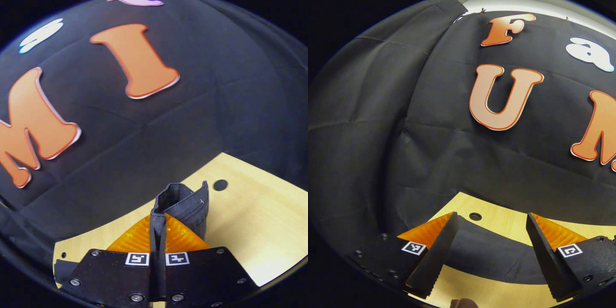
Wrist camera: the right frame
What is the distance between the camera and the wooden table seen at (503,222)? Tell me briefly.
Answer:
21 inches, roughly.
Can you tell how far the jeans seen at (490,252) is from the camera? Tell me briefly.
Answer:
Looks like 14 inches.
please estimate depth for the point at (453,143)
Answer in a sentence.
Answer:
The camera is 28 inches from the point at (453,143).
